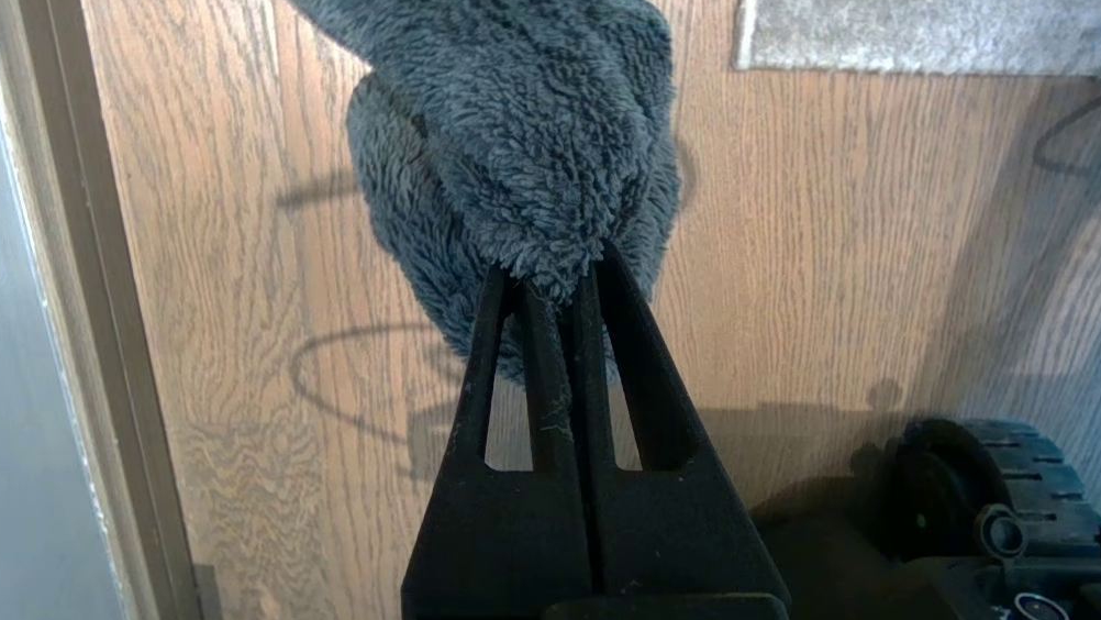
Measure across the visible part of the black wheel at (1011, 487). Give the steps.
Physical size ≈ 12.7 cm
Endpoints: (887, 489), (1083, 487)
Size in pixels = sqrt((1083 - 887)^2 + (489 - 487)^2) = 196 px
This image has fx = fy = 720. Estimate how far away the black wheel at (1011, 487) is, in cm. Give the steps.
Distance from the camera = focal length * physical size / size in pixels = 720 * 12.7 / 196 = 46.7 cm
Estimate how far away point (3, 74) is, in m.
0.374
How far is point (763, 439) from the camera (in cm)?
55.8
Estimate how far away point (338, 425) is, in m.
0.551
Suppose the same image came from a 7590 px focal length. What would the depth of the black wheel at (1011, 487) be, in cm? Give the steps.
Distance from the camera = focal length * physical size / size in pixels = 7590 * 12.7 / 196 = 491.8 cm
